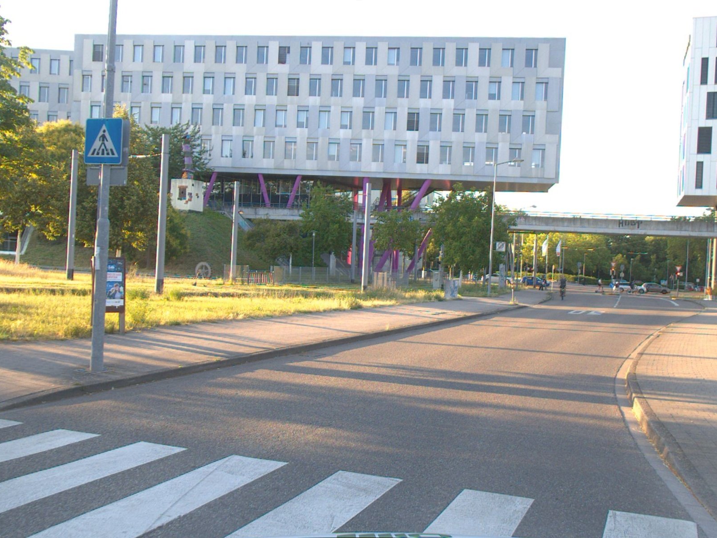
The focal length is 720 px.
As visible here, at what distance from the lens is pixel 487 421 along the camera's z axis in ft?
24.6

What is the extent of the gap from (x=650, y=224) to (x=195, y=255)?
1637 inches

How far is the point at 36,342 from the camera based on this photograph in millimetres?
11614

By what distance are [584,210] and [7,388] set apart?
66.5m

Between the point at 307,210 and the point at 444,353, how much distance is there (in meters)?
56.8

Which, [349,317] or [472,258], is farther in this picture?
[472,258]

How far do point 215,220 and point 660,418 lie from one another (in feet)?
227

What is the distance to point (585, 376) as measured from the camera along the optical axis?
439 inches

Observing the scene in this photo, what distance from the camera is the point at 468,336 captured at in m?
18.0

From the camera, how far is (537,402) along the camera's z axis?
8.64 metres

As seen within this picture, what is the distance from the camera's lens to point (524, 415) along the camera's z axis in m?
7.80

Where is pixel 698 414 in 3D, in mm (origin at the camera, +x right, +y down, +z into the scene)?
(3483, 1424, 7436)

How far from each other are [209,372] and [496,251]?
44.9 m

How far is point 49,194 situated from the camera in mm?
46818

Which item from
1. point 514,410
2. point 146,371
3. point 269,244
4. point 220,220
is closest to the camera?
point 514,410

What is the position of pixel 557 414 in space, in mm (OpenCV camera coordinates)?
(2168, 1509, 7901)

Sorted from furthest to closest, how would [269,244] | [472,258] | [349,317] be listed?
1. [269,244]
2. [472,258]
3. [349,317]

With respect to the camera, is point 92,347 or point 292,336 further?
point 292,336

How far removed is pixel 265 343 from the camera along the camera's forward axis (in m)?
13.5

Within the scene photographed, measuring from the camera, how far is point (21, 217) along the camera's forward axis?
4546cm

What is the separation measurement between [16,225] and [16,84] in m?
33.5

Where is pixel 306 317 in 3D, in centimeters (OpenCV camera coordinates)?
(-140, 125, 1947)

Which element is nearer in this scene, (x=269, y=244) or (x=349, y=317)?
(x=349, y=317)
